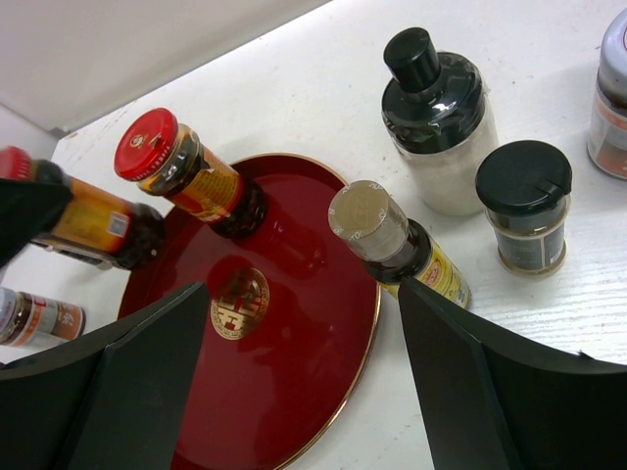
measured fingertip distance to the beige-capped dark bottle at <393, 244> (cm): 4.6
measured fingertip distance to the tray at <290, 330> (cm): 19.1
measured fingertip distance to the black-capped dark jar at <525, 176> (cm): 11.8
